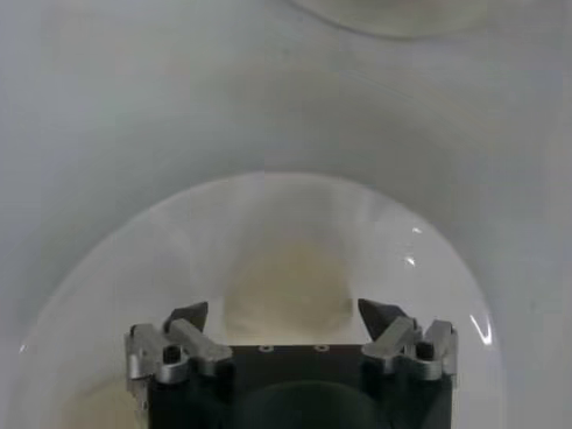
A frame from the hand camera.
[INFO] the baozi at column 284, row 289 camera range: 24 centimeters
[INFO] distance from camera to the spot at column 127, row 118: 22 centimeters
[INFO] farther object (the spot at column 327, row 389 | the plate at column 154, row 262): the plate at column 154, row 262
[INFO] straight-line distance the plate at column 154, row 262 to the spot at column 7, row 46: 15 centimeters
[INFO] lens-to-spot at column 161, row 202 distance: 22 centimeters
[INFO] estimated depth of the spot at column 248, row 205: 23 centimeters
[INFO] the spot at column 7, row 46 z-depth: 21 centimeters
